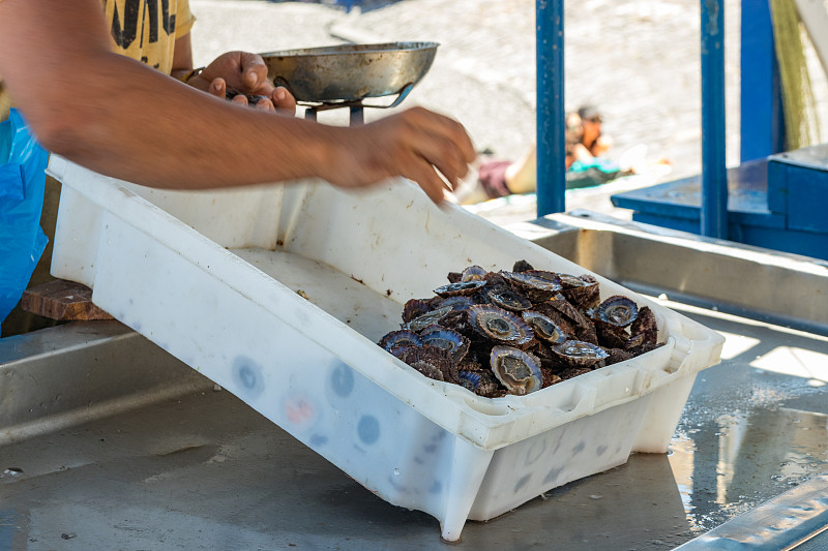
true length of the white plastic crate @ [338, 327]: 2 feet.
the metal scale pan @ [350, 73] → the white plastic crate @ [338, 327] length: 3 feet.
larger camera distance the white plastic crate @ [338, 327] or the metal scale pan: The metal scale pan.
